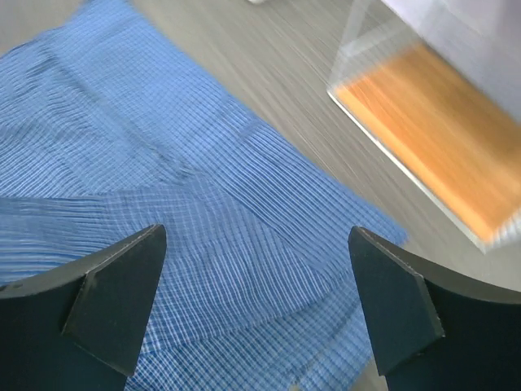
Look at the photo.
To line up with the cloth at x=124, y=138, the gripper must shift left.
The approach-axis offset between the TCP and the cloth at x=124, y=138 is 25.7 cm.
